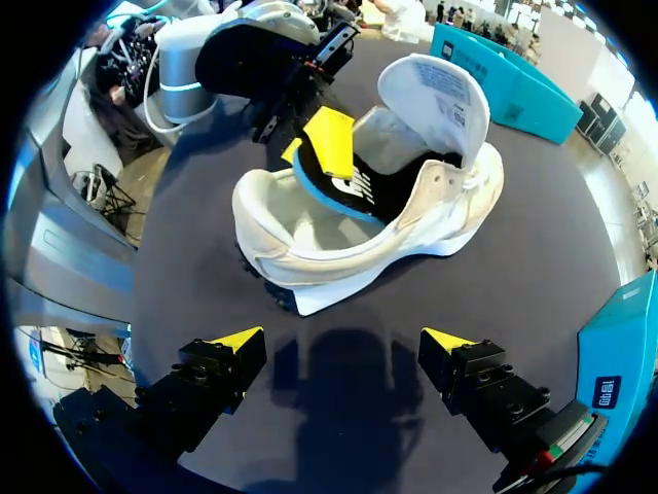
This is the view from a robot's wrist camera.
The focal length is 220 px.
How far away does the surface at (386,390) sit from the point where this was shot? ~162 mm
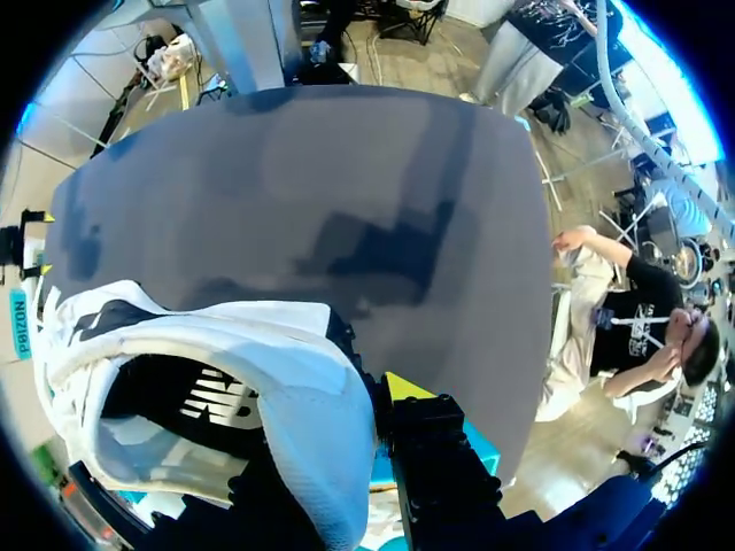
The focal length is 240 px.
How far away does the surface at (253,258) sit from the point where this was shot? ~351 mm
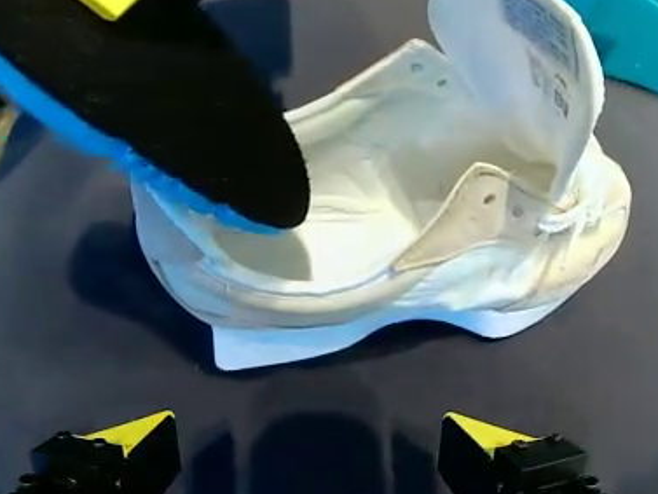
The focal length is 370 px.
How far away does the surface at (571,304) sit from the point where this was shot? ~205 mm
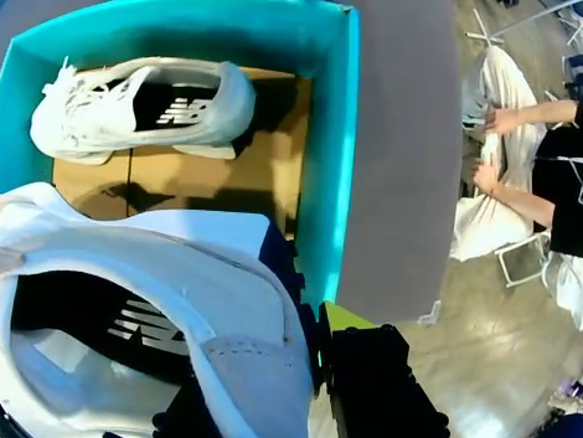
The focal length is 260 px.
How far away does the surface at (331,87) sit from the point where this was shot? ~196 mm
